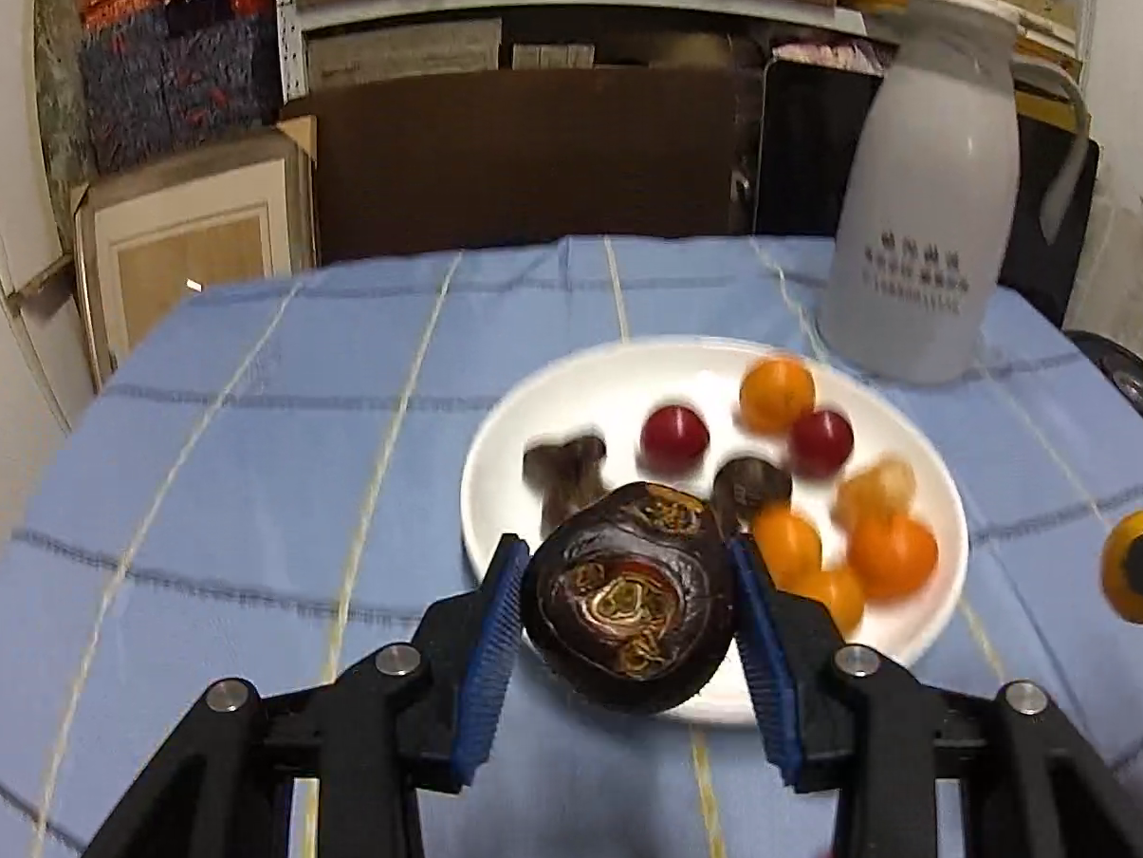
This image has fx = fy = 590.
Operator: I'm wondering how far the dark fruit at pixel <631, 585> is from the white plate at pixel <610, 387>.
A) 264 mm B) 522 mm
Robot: A
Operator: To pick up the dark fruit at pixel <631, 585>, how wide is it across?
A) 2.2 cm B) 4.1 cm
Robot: B
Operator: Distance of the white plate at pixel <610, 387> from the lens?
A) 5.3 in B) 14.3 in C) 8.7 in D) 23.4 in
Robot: B
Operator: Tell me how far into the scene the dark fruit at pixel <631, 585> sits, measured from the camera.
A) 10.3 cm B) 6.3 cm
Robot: A
